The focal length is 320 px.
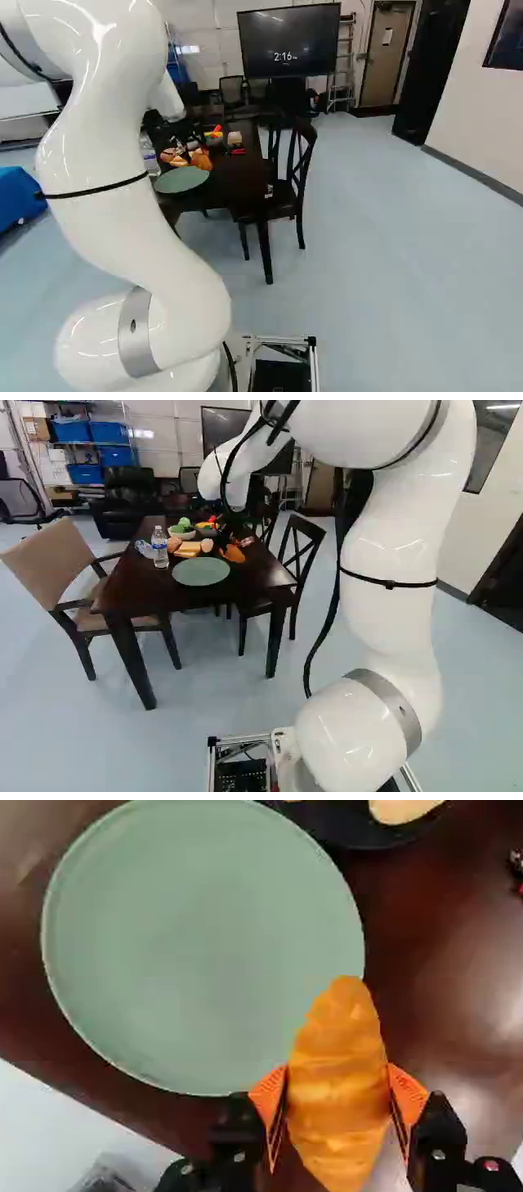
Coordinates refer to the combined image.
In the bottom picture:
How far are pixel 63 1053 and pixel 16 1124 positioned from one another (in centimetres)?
83.9

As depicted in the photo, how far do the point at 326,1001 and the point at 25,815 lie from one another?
29.0 centimetres

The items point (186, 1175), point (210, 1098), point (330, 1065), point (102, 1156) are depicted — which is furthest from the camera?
point (102, 1156)

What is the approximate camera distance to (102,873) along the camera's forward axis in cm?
29.0

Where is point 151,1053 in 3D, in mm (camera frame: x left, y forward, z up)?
(88, 287, -49)

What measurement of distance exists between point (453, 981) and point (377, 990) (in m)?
0.092

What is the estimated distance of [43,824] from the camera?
30.6 centimetres

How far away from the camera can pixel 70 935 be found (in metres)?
0.284

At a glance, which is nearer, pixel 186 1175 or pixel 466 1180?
pixel 466 1180

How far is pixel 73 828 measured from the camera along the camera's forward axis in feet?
1.009

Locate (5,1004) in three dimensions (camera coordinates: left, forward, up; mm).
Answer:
(194, 294, -9)

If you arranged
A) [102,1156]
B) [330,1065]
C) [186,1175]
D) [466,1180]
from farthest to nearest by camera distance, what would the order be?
[102,1156]
[330,1065]
[186,1175]
[466,1180]

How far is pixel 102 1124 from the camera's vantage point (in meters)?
0.946

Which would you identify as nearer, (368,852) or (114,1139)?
(368,852)

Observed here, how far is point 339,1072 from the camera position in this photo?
15.8cm

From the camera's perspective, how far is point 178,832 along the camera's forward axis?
0.985ft

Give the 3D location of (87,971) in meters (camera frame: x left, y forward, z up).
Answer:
(0.131, 0.285, 0.017)

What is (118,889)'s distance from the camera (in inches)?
11.50

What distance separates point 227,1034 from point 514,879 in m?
0.372

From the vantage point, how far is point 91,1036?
0.279 meters

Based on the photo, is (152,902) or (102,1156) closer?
(152,902)

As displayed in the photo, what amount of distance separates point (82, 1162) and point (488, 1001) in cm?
105.7

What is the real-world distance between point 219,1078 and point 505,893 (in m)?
0.376
